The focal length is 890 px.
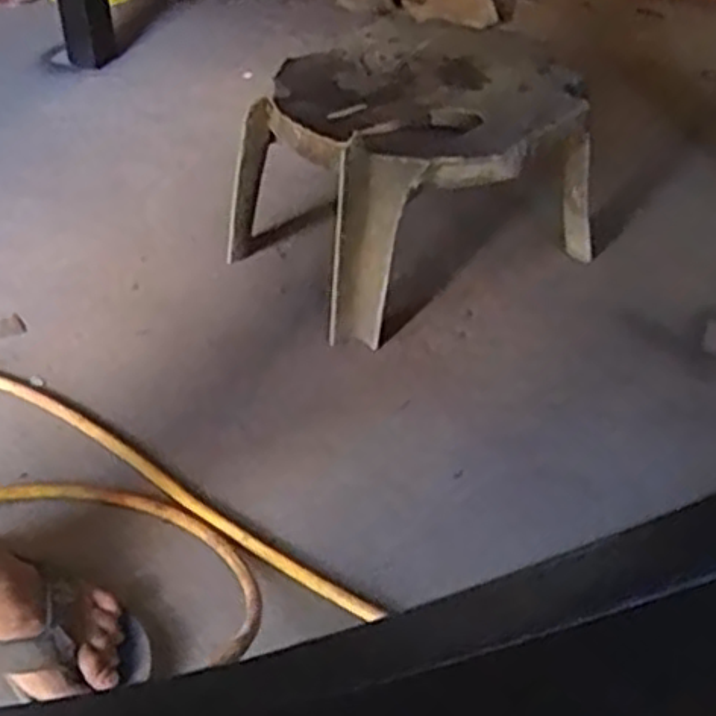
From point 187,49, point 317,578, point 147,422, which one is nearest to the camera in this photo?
point 317,578

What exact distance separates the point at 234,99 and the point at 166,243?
21.20 inches

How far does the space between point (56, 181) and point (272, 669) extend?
1311 millimetres

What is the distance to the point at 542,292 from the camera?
122.5cm

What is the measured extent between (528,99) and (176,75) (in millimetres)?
915

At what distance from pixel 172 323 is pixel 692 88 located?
1.01m

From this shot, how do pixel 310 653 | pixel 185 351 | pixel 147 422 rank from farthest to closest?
pixel 185 351, pixel 147 422, pixel 310 653

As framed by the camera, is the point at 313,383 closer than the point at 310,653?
No

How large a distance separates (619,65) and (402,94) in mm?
625

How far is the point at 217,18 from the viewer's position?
1941 millimetres

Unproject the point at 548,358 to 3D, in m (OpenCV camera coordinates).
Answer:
(0.236, 0.001, 1.116)

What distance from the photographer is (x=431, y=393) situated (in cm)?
105.9

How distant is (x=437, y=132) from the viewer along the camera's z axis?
1.10 metres

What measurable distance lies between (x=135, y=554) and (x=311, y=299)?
1.459 feet

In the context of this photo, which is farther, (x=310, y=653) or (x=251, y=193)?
(x=251, y=193)

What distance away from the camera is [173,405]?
1038mm

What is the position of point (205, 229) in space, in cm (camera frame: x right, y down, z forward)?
(-23.2, -19.5, 133.6)

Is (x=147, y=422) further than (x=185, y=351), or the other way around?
(x=185, y=351)

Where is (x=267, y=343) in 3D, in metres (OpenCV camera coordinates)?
(-0.117, -0.019, 1.140)

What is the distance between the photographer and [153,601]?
2.725ft

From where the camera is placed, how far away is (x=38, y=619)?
2.436 ft

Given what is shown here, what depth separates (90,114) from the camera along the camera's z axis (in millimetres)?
1656

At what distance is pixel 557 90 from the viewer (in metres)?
1.11
